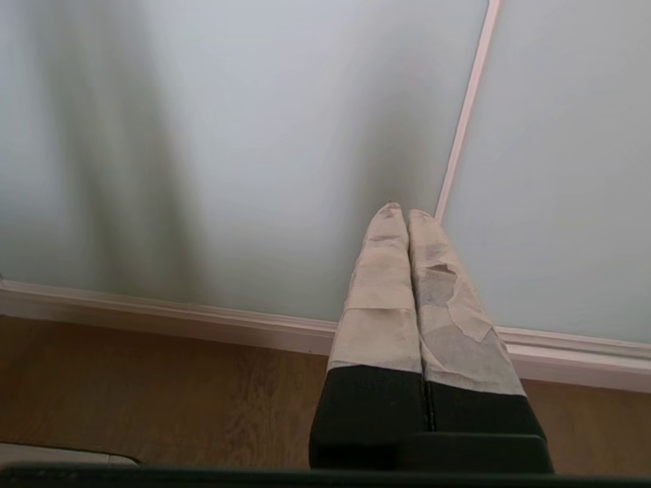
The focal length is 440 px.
The depth of pixel (205, 280) is 0.86 m.
The distance between the lens and pixel (64, 434) is 0.76 m.
Measured from the camera, pixel (483, 219) sits behind pixel (380, 103) by 0.10 m.
Pixel (494, 101) sits 0.54 m from the camera.
The distance from the camera to pixel (184, 419) is 0.79 m.
